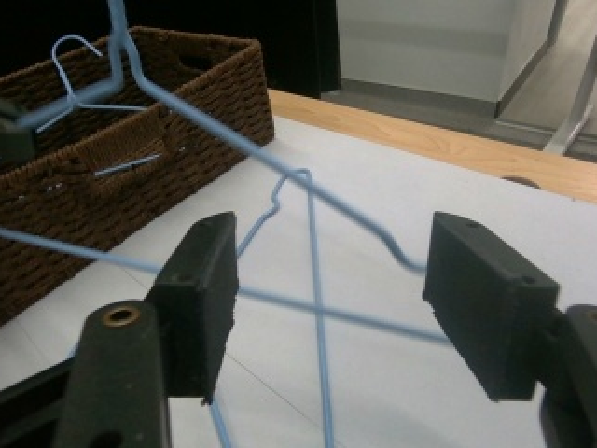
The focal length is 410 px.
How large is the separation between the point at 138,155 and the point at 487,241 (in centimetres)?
36.2

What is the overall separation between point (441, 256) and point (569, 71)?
7.642 ft

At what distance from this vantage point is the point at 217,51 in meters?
0.49

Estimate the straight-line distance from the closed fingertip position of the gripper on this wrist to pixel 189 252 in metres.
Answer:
0.04

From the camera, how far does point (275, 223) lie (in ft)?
1.31

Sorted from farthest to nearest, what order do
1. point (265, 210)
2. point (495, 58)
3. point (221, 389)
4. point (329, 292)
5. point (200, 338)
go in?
point (495, 58) > point (265, 210) > point (329, 292) > point (221, 389) > point (200, 338)

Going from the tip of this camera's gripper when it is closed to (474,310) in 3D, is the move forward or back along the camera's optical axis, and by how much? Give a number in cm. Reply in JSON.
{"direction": "back", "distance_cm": 3.0}

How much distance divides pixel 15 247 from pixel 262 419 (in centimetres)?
24.7

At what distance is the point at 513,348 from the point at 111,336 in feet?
0.22

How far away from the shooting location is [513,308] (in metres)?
0.07

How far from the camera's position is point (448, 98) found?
173.5cm

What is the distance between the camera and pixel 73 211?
0.36 metres

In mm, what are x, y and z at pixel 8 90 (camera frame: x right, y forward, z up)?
(-359, 494, 165)

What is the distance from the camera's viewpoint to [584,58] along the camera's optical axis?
6.530 ft

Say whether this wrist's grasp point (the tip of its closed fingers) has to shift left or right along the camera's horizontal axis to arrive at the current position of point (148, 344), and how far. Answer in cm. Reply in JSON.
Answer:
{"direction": "left", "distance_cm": 3.0}

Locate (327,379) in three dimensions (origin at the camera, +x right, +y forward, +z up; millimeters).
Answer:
(19, 270, -104)

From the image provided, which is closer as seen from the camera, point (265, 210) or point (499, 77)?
point (265, 210)

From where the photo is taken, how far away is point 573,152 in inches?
58.20

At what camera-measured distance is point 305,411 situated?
258mm

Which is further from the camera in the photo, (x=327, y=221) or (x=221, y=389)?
(x=327, y=221)

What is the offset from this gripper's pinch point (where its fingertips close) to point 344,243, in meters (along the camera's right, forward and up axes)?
(0.033, 0.253, -0.011)

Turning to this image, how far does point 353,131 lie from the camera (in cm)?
55.0

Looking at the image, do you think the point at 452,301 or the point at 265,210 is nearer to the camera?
the point at 452,301

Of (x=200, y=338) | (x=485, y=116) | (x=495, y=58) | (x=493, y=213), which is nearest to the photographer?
(x=200, y=338)

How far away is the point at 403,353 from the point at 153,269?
0.23 meters

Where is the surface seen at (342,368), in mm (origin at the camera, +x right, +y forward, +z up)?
(30, 277, -99)

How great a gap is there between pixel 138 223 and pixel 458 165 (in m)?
0.35
